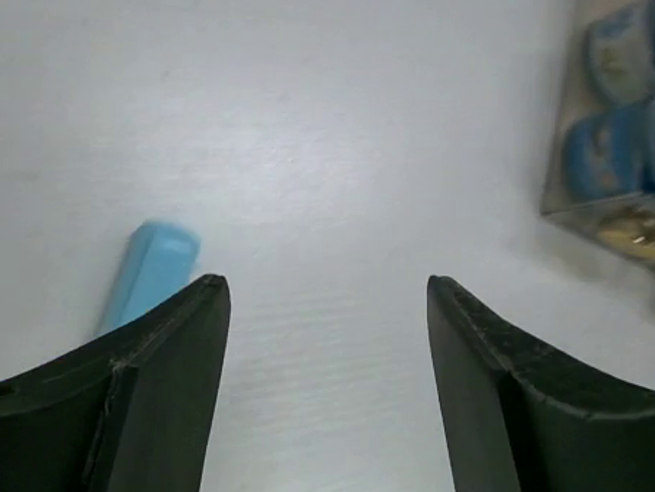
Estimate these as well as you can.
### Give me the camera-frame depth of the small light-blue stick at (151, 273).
20.6cm.

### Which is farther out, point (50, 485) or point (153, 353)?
Point (153, 353).

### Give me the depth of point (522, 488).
7.0cm.

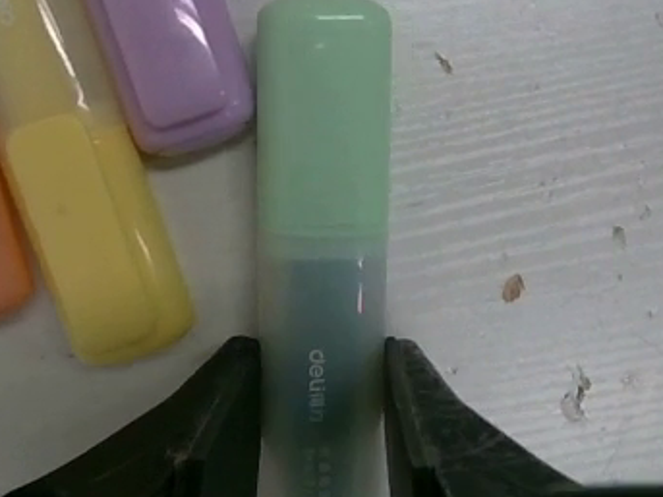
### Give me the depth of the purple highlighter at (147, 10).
12.8cm.

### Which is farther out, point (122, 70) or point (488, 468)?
Point (122, 70).

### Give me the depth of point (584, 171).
15.1cm.

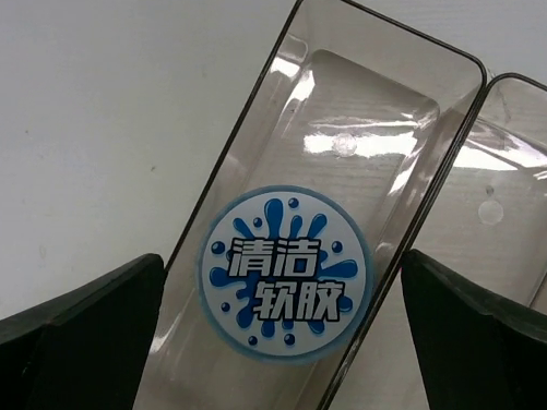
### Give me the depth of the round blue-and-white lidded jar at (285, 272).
14.9cm.

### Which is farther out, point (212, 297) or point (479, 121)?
Point (479, 121).

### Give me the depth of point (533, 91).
20.8cm.

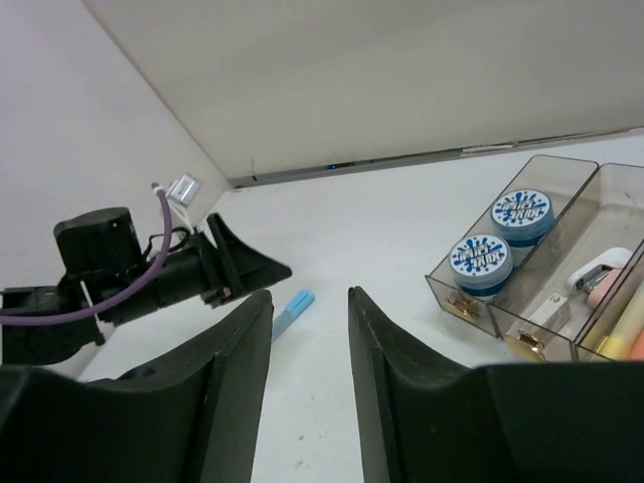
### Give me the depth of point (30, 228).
69.6cm.

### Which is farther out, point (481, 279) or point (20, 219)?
Point (20, 219).

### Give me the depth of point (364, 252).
61.7cm.

